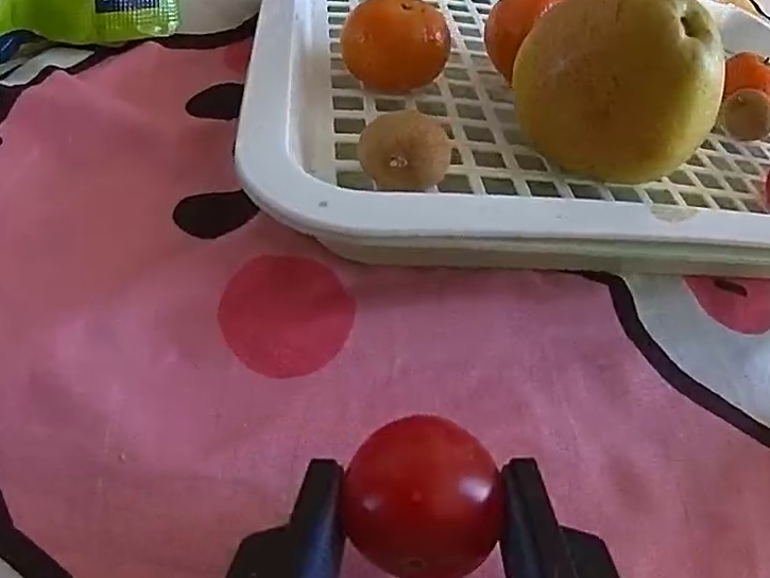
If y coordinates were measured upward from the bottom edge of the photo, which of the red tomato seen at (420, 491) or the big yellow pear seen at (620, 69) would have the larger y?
the big yellow pear
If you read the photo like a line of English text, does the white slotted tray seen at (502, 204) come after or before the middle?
after
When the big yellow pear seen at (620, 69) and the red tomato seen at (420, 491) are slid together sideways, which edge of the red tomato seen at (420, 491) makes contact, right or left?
right
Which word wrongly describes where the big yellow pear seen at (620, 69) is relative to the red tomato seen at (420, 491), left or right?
left
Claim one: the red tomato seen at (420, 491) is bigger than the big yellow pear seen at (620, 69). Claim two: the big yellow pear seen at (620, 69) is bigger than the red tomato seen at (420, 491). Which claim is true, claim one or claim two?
claim two
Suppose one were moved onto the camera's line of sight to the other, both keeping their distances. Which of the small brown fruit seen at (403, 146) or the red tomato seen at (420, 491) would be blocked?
the small brown fruit
